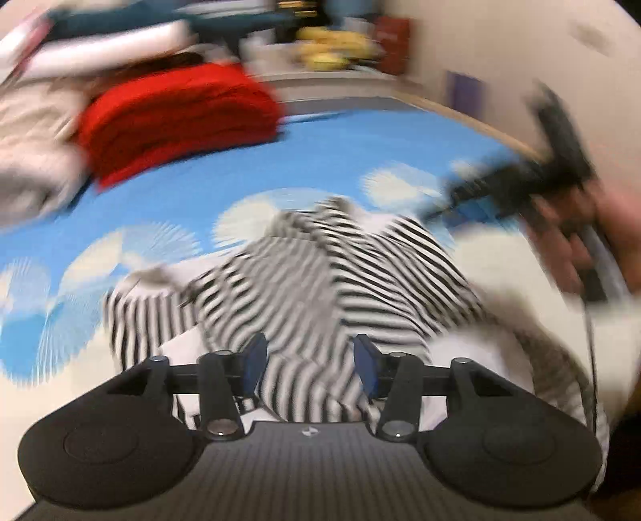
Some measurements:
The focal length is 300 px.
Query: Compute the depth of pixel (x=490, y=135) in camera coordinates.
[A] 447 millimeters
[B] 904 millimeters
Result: B
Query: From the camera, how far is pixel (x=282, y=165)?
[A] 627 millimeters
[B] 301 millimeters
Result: A
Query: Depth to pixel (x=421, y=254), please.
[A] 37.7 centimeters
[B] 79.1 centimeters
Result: A
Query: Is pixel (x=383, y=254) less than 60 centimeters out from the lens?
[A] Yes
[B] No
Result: A
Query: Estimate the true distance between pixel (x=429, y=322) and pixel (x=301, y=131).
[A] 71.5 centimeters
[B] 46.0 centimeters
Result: A
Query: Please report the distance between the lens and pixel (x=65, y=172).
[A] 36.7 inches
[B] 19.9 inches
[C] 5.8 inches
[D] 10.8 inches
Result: B
